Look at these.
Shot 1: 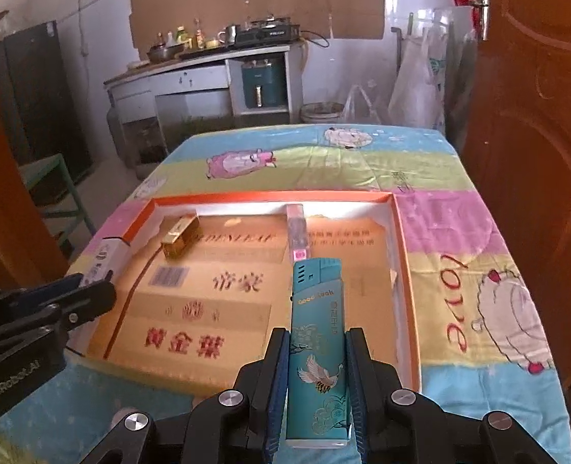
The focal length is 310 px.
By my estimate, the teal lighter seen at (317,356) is 4.2 inches from the camera.
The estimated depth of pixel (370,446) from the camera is 2.3 inches.
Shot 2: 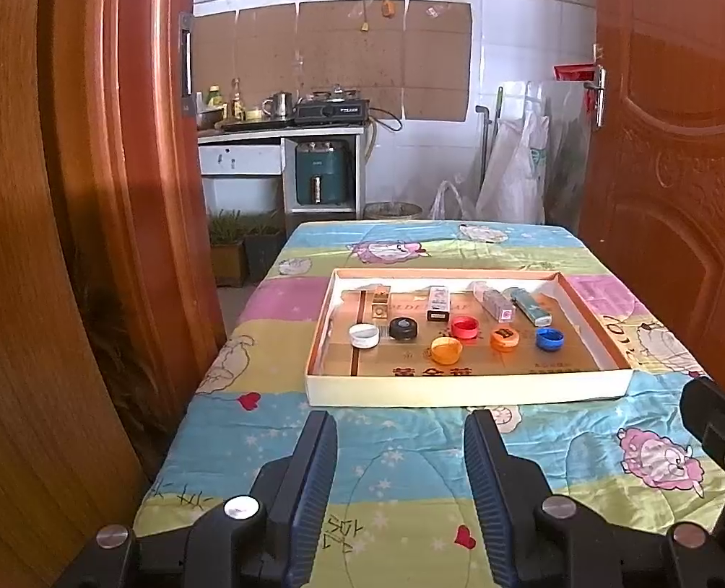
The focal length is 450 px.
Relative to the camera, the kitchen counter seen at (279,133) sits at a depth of 69.0 inches.
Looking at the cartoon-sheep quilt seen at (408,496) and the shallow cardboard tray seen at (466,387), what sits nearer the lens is the cartoon-sheep quilt.
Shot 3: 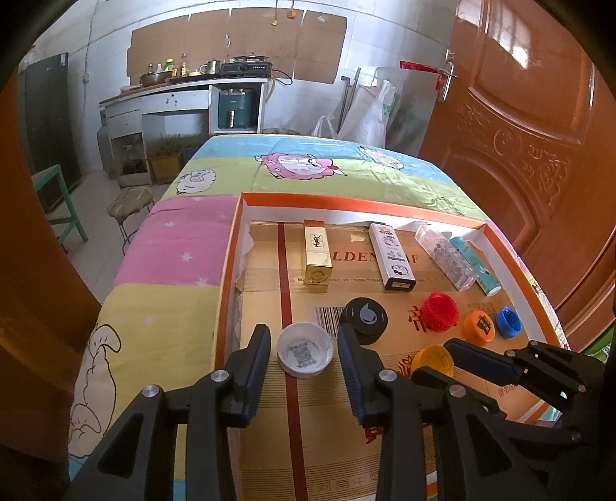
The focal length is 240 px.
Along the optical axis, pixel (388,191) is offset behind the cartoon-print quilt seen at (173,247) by 5.1 inches.
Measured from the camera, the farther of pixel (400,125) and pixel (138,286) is pixel (400,125).
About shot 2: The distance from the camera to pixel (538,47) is 77.2 inches.
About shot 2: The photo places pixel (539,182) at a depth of 62.5 inches.
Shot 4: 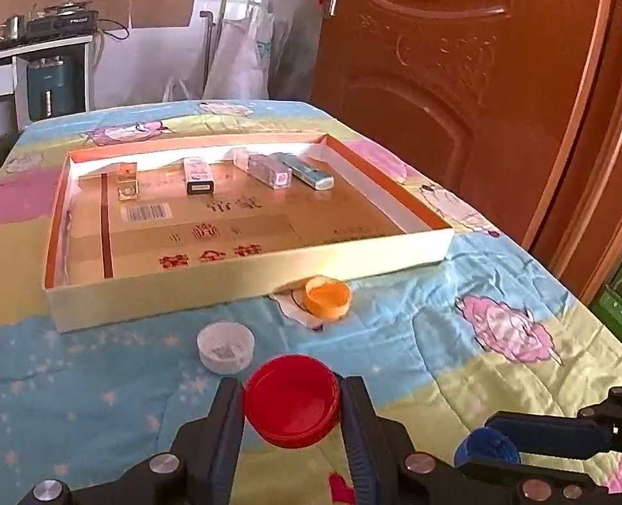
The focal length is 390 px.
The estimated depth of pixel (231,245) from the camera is 11.4 inches.
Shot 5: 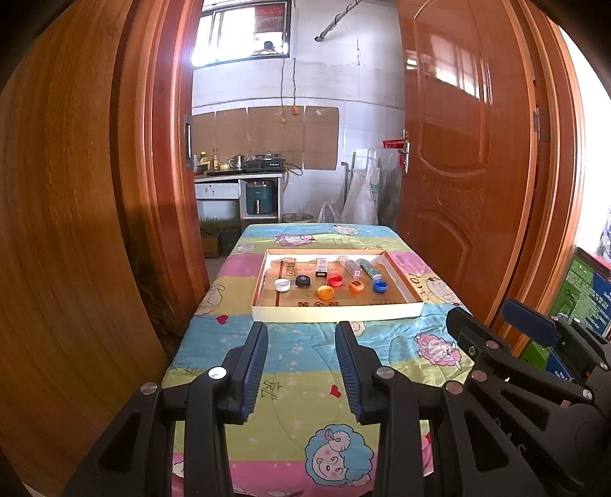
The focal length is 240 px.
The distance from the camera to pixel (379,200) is 70.9 inches.
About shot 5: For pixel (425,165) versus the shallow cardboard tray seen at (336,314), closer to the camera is the shallow cardboard tray seen at (336,314).
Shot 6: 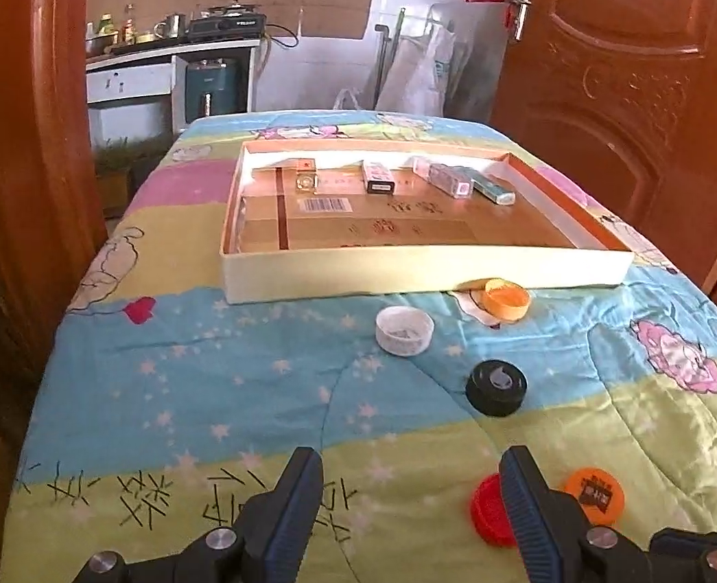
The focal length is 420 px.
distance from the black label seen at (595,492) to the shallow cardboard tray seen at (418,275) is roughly 6.3 inches
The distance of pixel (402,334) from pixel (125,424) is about 5.7 inches.
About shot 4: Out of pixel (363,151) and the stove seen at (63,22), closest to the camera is pixel (363,151).
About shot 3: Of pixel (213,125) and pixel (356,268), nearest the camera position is pixel (356,268).
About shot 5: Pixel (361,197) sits 62.9 inches from the camera.
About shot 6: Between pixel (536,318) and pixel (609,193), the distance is 26.2 inches.
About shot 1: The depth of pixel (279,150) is 20.9 inches.
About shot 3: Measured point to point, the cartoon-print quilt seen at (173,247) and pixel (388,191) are 11.0 inches apart.
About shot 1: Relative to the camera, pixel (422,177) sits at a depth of 16.5 inches.
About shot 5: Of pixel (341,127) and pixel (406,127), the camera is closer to pixel (406,127).
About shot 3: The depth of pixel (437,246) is 8.2 inches.
